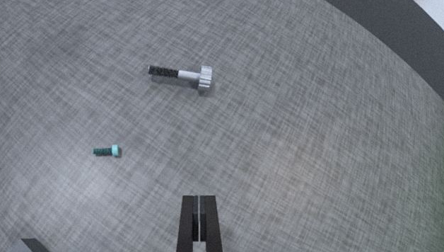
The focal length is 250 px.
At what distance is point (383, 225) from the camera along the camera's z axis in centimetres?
23.3

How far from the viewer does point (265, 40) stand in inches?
11.50

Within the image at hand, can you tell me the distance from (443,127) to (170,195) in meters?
0.484

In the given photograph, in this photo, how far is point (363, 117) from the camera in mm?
284

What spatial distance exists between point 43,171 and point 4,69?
13.4 cm

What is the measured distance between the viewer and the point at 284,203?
0.217m

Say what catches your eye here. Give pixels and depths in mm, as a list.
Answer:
- bolt [107, 150]: 190 mm

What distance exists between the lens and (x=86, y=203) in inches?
6.86

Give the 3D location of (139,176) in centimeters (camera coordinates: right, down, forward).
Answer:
(-6.7, 4.2, 19.5)

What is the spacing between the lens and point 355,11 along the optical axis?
79.25 inches

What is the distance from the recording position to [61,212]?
0.542 feet

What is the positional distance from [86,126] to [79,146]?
1.9 cm

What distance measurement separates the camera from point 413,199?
25.8cm

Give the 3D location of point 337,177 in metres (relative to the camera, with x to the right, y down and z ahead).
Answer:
(0.122, 0.055, 0.241)

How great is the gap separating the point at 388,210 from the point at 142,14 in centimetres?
37.5
